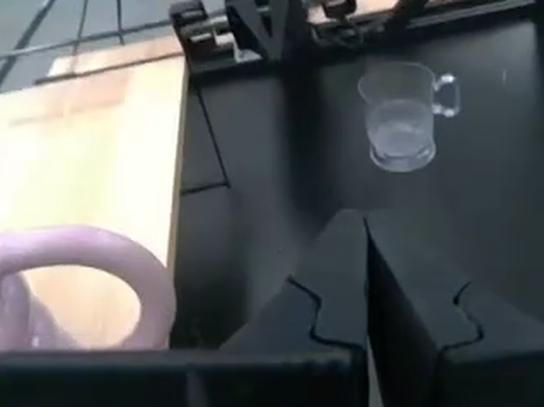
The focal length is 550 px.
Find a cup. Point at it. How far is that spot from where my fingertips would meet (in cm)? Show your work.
Where the fingertips would meet: pixel (364, 240), depth ≈ 11.0 cm
Cup: pixel (401, 87), depth ≈ 54.9 cm
Ahead = object depth − fingertip depth = 54.9 − 11.0 = 43.9 cm
Right of the fingertips ≈ 7.8 cm
Down from the fingertips ≈ -7.5 cm
Total distance = √(ahead² + right² + down²) = √(43.9² + 7.8² + (-7.5)²) = 45.2 cm
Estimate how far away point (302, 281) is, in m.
0.074
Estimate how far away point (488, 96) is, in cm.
63.8
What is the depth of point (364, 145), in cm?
60.4
